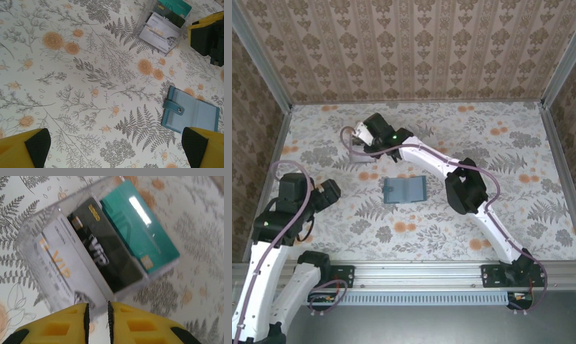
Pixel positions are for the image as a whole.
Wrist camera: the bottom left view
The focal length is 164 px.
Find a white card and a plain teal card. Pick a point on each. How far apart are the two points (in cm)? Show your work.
White card: pixel (60, 273), depth ≈ 15.1 cm
Plain teal card: pixel (137, 226), depth ≈ 15.1 cm
Difference in the image plane ≈ 8.3 cm
Depth difference = 15.1 - 15.1 = 0.0 cm
Distance = √(difference in the image plane² + depth difference²) = √(8.3² + 0.0²) = 8.3 cm
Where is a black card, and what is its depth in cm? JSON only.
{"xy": [100, 252], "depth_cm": 15.0}
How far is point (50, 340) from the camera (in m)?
0.06
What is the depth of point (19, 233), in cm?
18.0
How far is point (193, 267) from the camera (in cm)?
22.3
